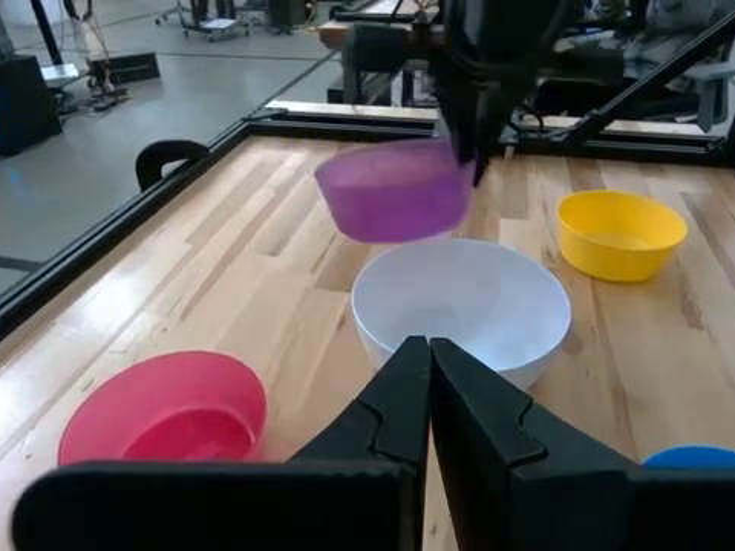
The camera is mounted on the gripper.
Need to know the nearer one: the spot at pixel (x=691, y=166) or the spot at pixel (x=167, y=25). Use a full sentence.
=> Between the spot at pixel (x=691, y=166) and the spot at pixel (x=167, y=25), the lens is nearest to the spot at pixel (x=691, y=166).
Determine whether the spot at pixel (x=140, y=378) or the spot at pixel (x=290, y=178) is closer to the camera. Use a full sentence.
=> Of the spot at pixel (x=140, y=378) and the spot at pixel (x=290, y=178), the shallower in depth is the spot at pixel (x=140, y=378).
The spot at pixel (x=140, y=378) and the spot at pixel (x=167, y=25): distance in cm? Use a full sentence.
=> The direct distance between the spot at pixel (x=140, y=378) and the spot at pixel (x=167, y=25) works out to 608.6 cm.
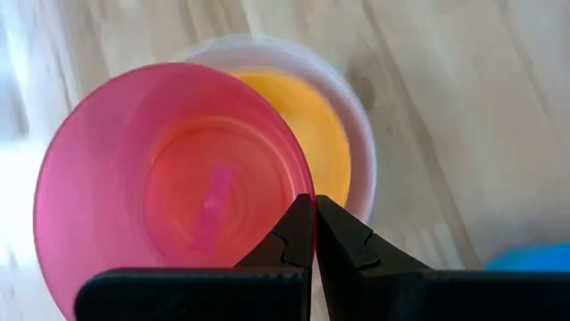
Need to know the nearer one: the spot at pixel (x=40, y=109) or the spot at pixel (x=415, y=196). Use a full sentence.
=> Between the spot at pixel (x=40, y=109) and the spot at pixel (x=415, y=196), the lens is nearest to the spot at pixel (x=415, y=196).
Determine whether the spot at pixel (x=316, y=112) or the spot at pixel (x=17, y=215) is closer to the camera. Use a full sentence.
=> Of the spot at pixel (x=316, y=112) and the spot at pixel (x=17, y=215), the shallower in depth is the spot at pixel (x=316, y=112).
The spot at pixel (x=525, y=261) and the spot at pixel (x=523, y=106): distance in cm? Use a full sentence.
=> The direct distance between the spot at pixel (x=525, y=261) and the spot at pixel (x=523, y=106) works out to 11.1 cm.
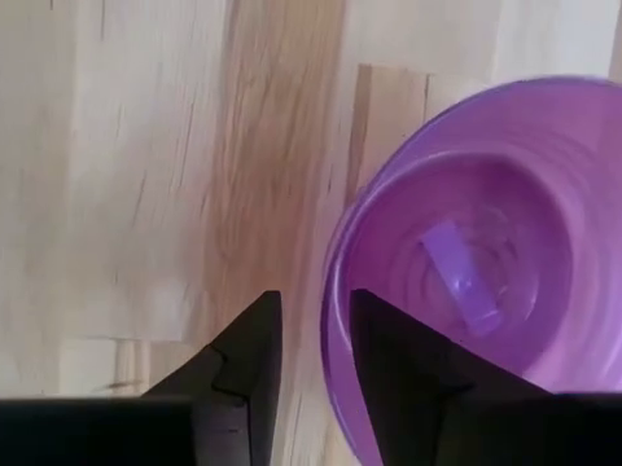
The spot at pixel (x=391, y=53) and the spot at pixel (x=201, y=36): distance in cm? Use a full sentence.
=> The direct distance between the spot at pixel (x=391, y=53) and the spot at pixel (x=201, y=36) works out to 6.2 cm.
